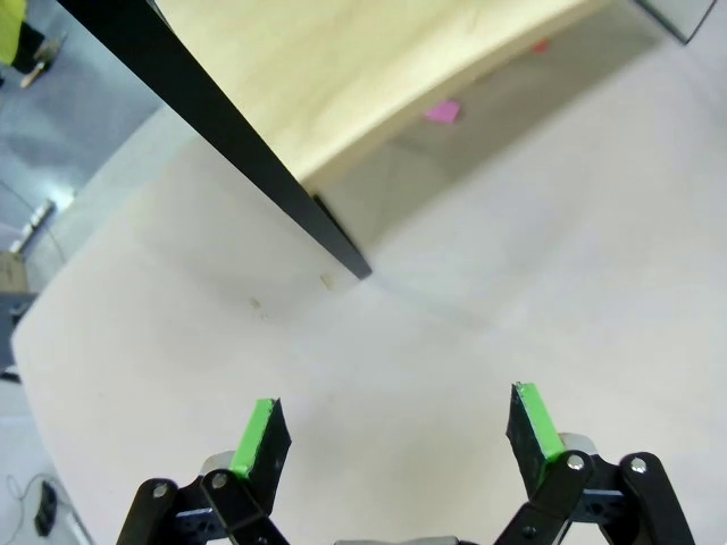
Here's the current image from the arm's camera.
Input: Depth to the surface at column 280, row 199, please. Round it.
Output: 14 cm
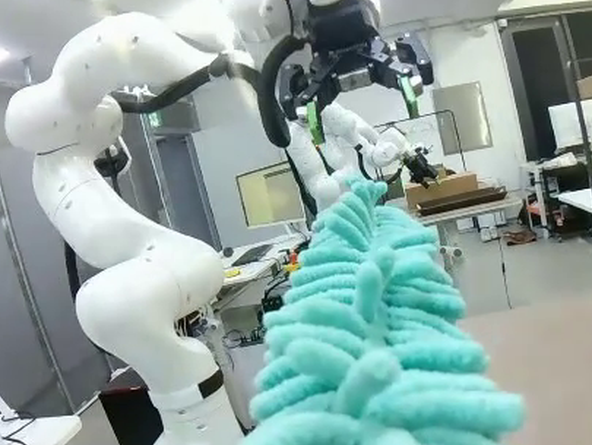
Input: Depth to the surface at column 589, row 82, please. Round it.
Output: 39 cm
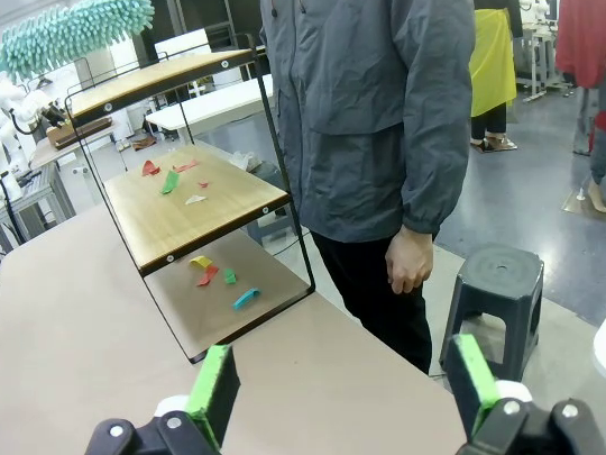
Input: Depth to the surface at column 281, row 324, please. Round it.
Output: 54 cm
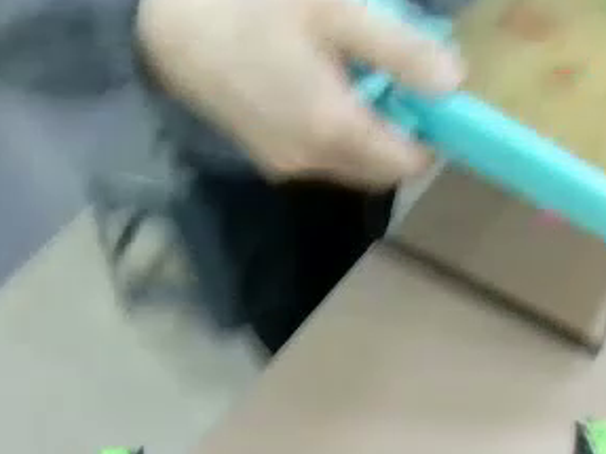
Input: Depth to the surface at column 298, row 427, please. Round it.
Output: 55 cm
